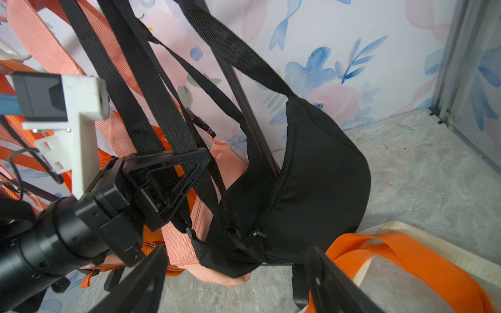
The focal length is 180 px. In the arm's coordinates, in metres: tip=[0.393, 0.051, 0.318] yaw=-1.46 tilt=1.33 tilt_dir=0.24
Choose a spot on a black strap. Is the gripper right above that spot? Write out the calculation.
Black strap: pixel (162, 116)
Where the gripper would land: below the picture
Offset right in the picture ≈ -0.065 m
Offset up in the picture ≈ 0.120 m
Picture right, in the arm's axes = (cos(yaw), sin(yaw)) = (cos(-1.46), sin(-1.46)) = (0.111, -0.994)
Picture up, in the arm's axes = (-sin(yaw), cos(yaw)) = (0.994, 0.111)
Move = offset right × picture right + offset up × picture up = -0.065 × (0.111, -0.994) + 0.120 × (0.994, 0.111) = (0.112, 0.078) m
Goal = tip + move = (0.393, 0.051) + (0.112, 0.078) = (0.505, 0.129) m
Distance to move = √(0.112² + 0.078²) = 0.136 m
Lined up (within 0.02 m)? 0.136 ≥ 0.02, so no
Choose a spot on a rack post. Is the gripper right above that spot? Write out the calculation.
Rack post: pixel (239, 92)
Where the gripper would land: below the picture
Offset right in the picture ≈ 0.005 m
Offset up in the picture ≈ 0.165 m
Picture right, in the arm's axes = (cos(yaw), sin(yaw)) = (cos(-1.46), sin(-1.46)) = (0.111, -0.994)
Picture up, in the arm's axes = (-sin(yaw), cos(yaw)) = (0.994, 0.111)
Move = offset right × picture right + offset up × picture up = 0.005 × (0.111, -0.994) + 0.165 × (0.994, 0.111) = (0.165, 0.013) m
Goal = tip + move = (0.393, 0.051) + (0.165, 0.013) = (0.558, 0.064) m
Distance to move = √(0.165² + 0.013²) = 0.166 m
Lined up (within 0.02 m)? 0.166 ≥ 0.02, so no
